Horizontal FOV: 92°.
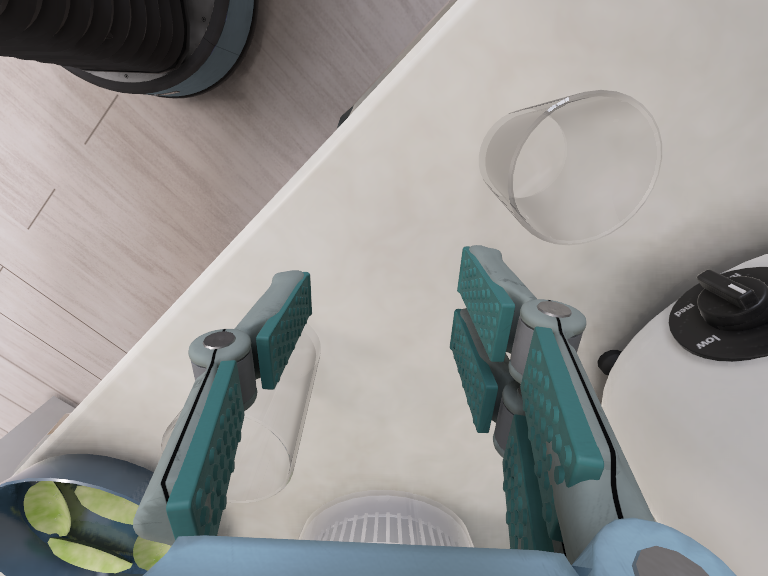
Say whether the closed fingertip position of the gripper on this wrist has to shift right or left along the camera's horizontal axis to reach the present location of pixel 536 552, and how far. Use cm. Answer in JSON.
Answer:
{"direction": "right", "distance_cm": 1.7}

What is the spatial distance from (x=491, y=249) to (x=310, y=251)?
0.164 m

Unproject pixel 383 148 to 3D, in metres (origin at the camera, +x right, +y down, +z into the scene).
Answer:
(0.000, -0.089, 0.236)

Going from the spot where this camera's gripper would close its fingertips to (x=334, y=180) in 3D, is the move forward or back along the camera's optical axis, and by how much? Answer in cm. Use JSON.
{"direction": "forward", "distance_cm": 11.5}

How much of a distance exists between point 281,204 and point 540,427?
0.226 metres

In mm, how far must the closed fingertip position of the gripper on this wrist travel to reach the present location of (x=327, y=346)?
180

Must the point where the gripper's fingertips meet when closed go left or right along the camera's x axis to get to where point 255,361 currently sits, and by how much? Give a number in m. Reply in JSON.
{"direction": "left", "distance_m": 0.037}

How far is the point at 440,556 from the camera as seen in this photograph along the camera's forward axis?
1.55 inches

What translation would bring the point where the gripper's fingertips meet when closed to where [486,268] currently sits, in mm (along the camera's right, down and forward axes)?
(32, -16, -16)

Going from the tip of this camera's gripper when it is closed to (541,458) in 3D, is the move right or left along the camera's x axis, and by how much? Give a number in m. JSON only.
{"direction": "right", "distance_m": 0.028}

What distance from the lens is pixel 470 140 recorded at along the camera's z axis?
0.232 metres

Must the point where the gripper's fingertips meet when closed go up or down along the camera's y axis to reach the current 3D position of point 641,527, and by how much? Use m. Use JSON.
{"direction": "down", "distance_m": 0.016}

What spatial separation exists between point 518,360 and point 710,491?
190 millimetres

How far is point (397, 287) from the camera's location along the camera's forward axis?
276mm

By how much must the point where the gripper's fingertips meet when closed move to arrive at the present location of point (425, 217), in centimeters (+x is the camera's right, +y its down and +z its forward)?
(2.9, -5.9, 12.4)

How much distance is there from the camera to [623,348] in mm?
294

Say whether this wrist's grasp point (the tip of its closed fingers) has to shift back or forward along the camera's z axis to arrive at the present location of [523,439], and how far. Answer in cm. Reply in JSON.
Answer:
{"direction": "back", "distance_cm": 4.3}

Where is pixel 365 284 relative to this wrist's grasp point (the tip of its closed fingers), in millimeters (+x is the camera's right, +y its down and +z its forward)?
(-13, -13, 146)

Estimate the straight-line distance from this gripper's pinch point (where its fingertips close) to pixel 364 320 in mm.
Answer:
160

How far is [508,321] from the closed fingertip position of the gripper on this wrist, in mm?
48
